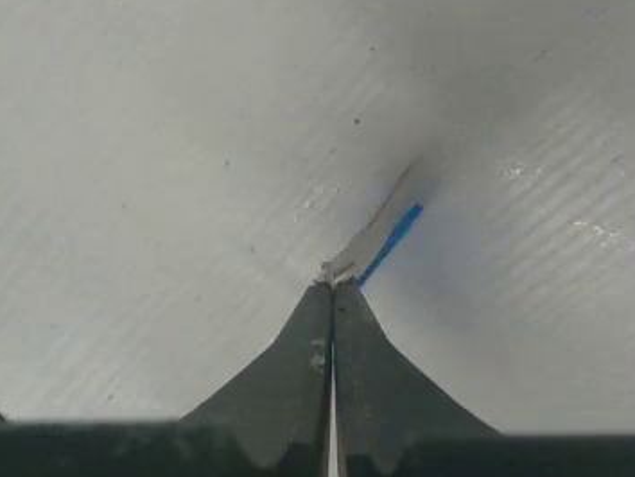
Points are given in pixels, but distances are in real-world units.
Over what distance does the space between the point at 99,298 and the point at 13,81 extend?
68 mm

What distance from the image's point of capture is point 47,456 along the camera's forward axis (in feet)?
0.11

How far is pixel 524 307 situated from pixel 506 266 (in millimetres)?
13

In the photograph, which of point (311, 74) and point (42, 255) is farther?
point (42, 255)

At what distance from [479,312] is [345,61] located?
0.08 meters

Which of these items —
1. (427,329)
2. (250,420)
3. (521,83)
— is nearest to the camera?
(250,420)

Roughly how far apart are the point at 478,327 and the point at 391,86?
70 mm

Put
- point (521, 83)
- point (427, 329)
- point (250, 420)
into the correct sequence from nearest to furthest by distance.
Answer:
point (250, 420)
point (521, 83)
point (427, 329)

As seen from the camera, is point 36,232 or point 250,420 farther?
point 36,232

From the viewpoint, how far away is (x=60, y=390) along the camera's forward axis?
0.22 metres

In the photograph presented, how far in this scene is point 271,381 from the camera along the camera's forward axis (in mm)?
93

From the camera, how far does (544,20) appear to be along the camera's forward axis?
0.17m

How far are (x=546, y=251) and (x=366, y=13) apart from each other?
0.08 m

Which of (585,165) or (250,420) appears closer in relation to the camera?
(250,420)

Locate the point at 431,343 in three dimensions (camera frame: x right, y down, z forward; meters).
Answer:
(0.032, 0.030, 0.198)

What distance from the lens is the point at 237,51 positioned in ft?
0.61

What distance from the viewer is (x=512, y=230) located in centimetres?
18.6

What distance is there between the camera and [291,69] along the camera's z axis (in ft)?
0.61

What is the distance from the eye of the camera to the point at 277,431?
0.247 feet

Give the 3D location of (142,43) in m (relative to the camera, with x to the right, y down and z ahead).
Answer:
(-0.048, -0.053, 0.191)

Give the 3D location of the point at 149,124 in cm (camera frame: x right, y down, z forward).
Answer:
(-4.7, -3.2, 19.6)

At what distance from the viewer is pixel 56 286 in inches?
8.45

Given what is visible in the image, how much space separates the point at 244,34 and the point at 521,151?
0.260 ft
